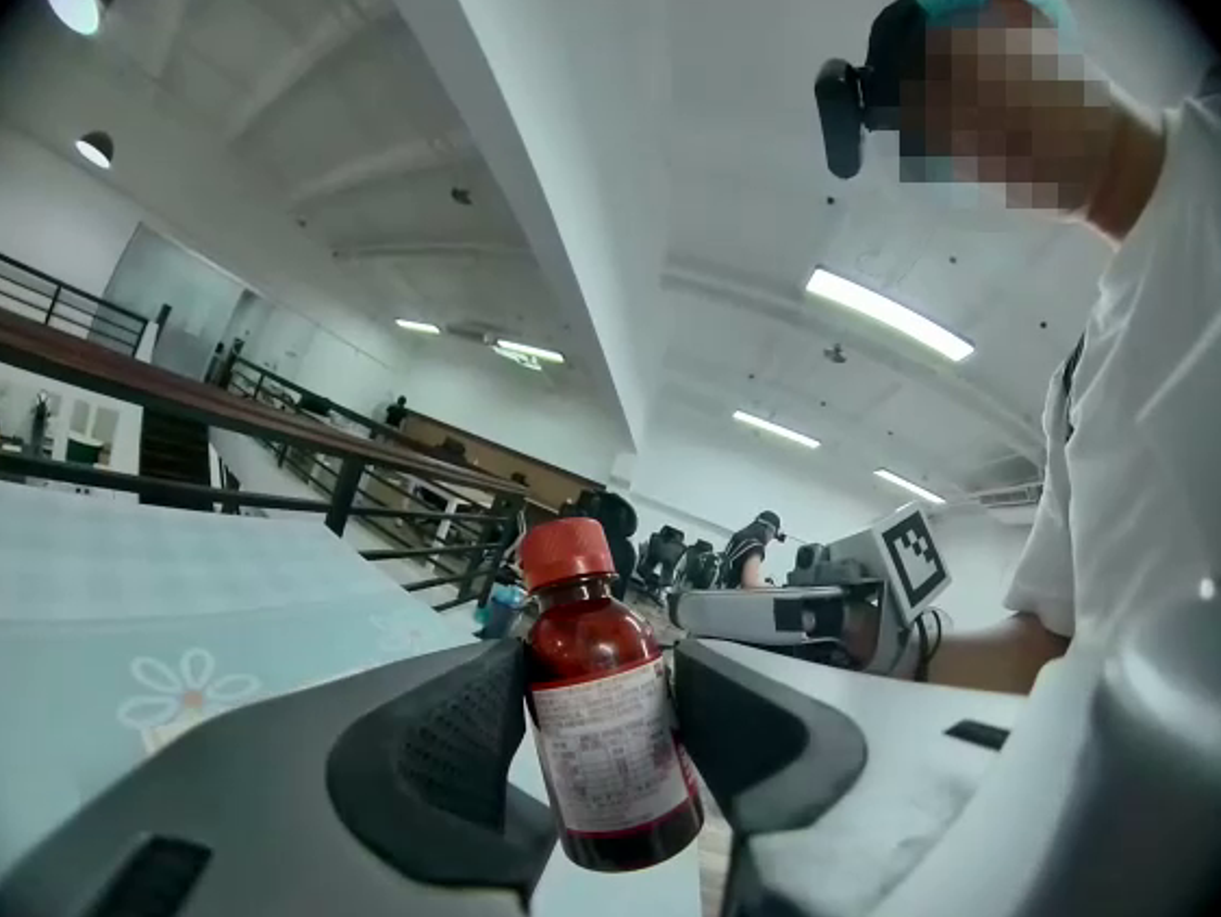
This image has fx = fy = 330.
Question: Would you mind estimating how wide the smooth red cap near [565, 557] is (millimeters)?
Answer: I'd put it at 18 mm.

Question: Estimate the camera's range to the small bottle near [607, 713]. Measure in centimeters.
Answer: Depth: 7.9 cm.

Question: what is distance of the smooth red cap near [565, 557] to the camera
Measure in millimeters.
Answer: Close to 98 mm.

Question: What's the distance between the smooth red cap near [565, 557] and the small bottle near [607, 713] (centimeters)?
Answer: About 4.6 cm apart.

